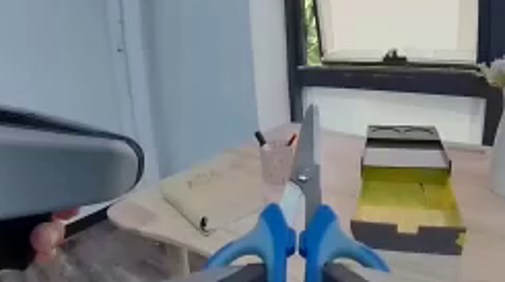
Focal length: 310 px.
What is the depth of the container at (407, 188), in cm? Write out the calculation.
Actual size ≈ 21.2 cm
Edge pixels: (359, 190), (452, 190)
Apparent size = 452 − 359 = 93 px
Depth = focal length × actual size ÷ apparent size = 310 × 21.2 ÷ 93 = 70.7 cm
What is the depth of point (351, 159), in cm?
88.4
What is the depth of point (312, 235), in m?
0.119
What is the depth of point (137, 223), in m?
0.612
